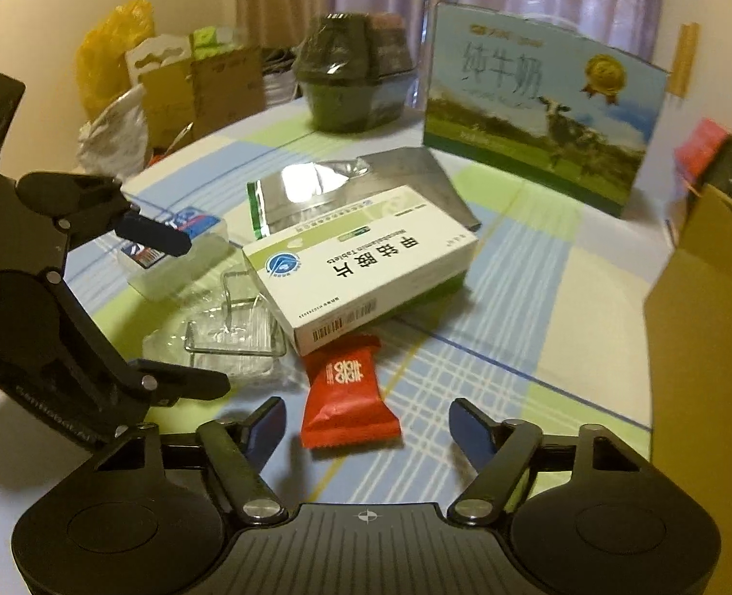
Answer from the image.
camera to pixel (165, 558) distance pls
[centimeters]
around 3.8 centimeters
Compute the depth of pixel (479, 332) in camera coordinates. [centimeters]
around 22.9 centimeters
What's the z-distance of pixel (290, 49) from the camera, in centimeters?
around 124.3 centimeters
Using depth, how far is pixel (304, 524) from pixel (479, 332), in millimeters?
around 197 millimeters
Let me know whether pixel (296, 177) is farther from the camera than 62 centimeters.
no
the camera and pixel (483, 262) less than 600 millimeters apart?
yes
